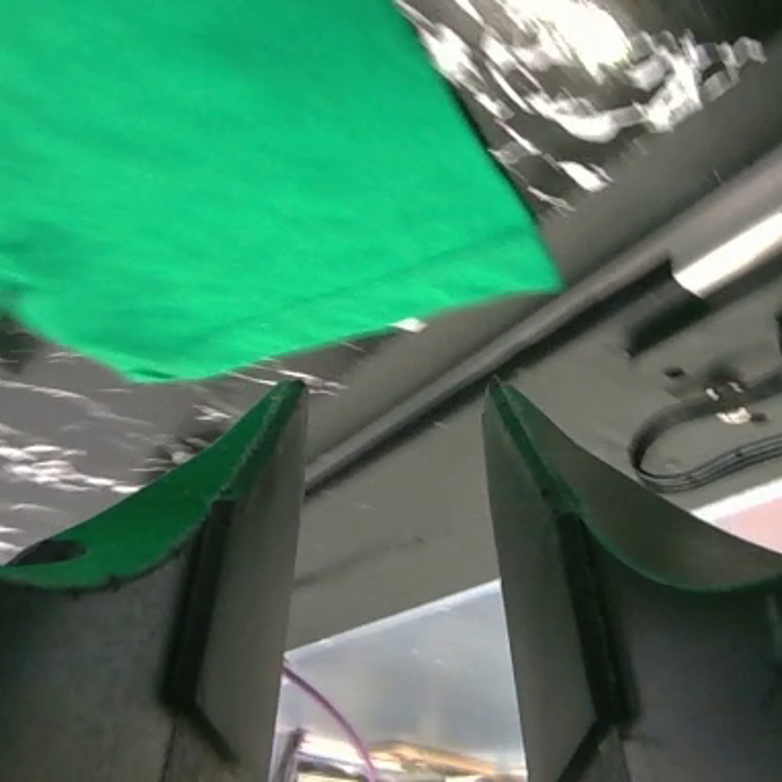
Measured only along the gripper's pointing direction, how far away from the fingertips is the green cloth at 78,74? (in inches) 3.4 in
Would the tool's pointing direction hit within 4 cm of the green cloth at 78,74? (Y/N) N
